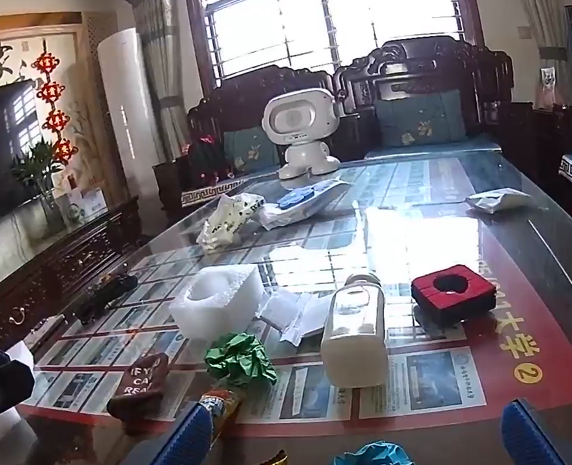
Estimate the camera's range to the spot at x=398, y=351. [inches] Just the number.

12.0

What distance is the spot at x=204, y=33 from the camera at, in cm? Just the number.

252.9

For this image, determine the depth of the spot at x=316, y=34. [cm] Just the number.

237.1

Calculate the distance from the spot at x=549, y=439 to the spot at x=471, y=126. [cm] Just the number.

230.1

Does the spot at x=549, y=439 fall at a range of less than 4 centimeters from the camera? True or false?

false

